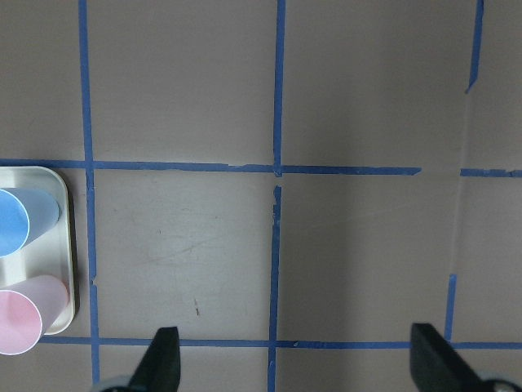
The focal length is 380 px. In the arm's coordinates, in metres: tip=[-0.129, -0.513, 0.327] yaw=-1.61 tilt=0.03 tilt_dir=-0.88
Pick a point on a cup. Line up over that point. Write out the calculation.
Cup: pixel (33, 302)
Where the gripper would land: (268, 218)
Gap right in the picture ≈ -0.264 m
Gap up in the picture ≈ -0.076 m
Picture right, in the arm's axes = (cos(yaw), sin(yaw)) = (cos(-1.61), sin(-1.61)) = (-0.039, -0.999)
Picture up, in the arm's axes = (-sin(yaw), cos(yaw)) = (0.999, -0.039)
Move = gap right · picture right + gap up · picture up = -0.264 · (-0.039, -0.999) + (-0.076) · (0.999, -0.039) = (-0.066, 0.267) m
Goal = tip + move = (-0.129, -0.513) + (-0.066, 0.267) = (-0.195, -0.246) m
Length of the move = √((-0.066)² + 0.267²) = 0.275 m
Lined up already (within 0.02 m)? 0.275 ≥ 0.02, so no
